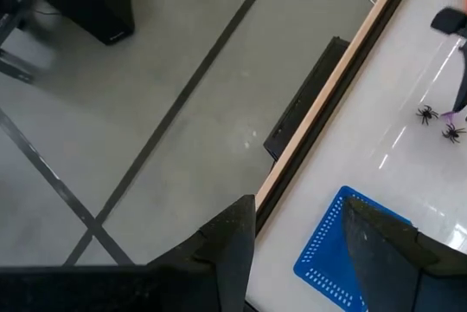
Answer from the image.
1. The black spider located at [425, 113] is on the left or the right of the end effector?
The answer is right.
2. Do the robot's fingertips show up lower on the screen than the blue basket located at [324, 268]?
No.
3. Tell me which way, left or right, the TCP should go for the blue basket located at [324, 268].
That's right.
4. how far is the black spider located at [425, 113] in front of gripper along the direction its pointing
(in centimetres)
37.0 centimetres ahead.
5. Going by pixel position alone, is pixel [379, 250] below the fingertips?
Yes.
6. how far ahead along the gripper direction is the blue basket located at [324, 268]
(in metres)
Close to 0.268 metres.
